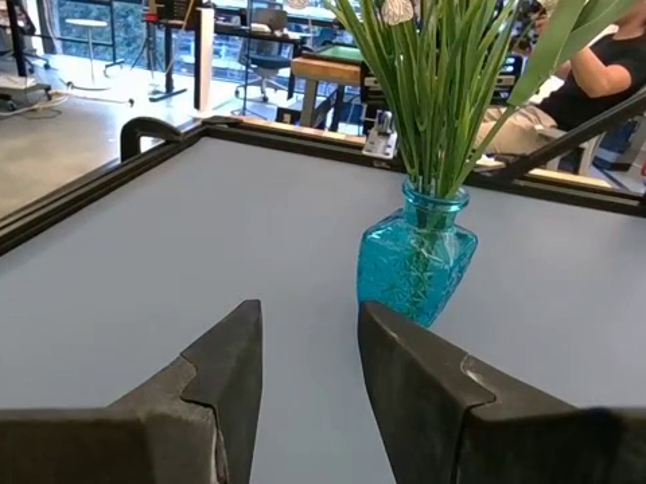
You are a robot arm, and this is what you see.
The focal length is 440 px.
How far back from the lens is the blue vase located at <415, 256>?
1. 8.2 centimeters 2. 4.3 centimeters 3. 15.7 centimeters 4. 30.0 centimeters
4
Align with the blue vase located at <415, 256>: left or right?
1. left 2. right
2
